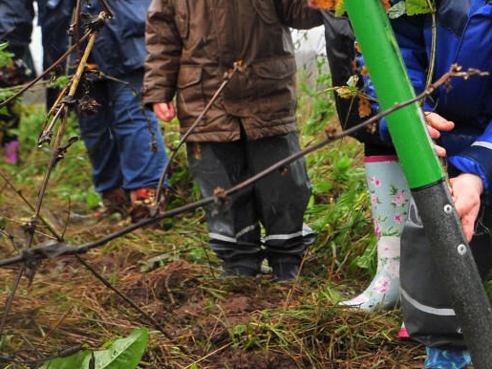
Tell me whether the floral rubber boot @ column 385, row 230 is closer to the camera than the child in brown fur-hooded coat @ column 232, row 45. Yes
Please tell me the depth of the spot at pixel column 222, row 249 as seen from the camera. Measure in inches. Roughly 78.5in
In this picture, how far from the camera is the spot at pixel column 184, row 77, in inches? Roughly 81.4in
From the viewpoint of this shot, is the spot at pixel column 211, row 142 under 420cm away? Yes
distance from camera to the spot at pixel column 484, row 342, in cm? Roughly 111.9cm
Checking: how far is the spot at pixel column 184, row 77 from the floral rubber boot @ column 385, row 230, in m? Roughly 0.625m
